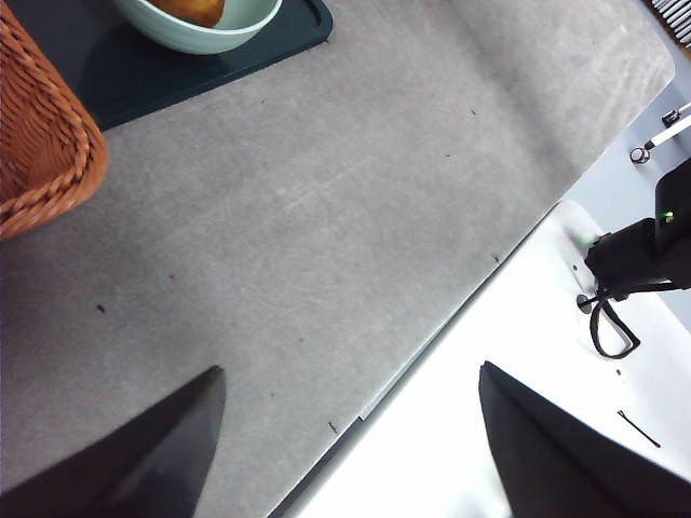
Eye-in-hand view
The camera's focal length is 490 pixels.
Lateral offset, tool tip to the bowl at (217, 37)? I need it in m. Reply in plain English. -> The horizontal offset in the image from the tool tip to the bowl is 0.085m to the left.
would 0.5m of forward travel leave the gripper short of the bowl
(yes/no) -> No
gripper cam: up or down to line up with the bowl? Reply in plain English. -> In the wrist camera frame, the gripper points at the bowl by going up.
